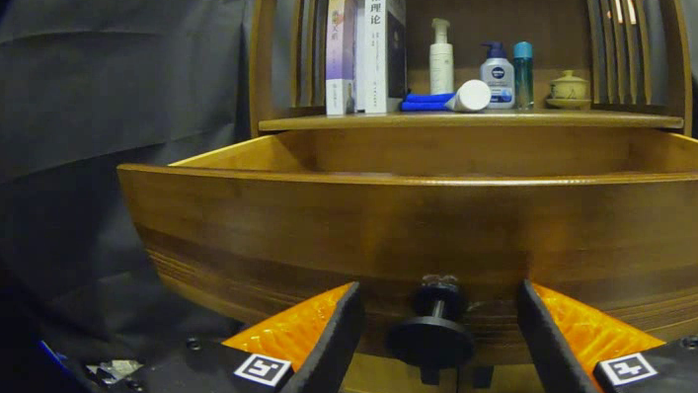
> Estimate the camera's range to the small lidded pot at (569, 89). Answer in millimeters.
443
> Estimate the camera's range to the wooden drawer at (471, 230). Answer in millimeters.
136
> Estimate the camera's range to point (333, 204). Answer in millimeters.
157
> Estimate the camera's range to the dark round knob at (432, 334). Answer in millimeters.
120
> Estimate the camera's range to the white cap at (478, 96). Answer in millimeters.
316
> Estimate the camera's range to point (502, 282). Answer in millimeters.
140
